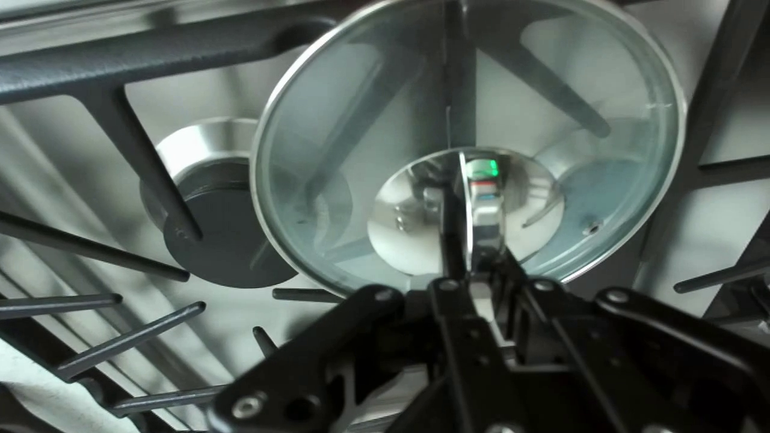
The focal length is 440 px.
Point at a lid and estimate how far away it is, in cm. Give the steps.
Position in the image: (536, 79)
Endpoints: (251, 155), (683, 126)
Size in the image = √((683 - 251)² + (155 - 126)²) = 433 px
True size ≈ 16.3 cm
Depth = focal length · true size / size in the image = 440 · 16.3 / 433 = 16.6 cm
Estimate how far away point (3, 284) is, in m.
0.267
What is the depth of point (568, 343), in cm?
9.3
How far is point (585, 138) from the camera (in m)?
0.187
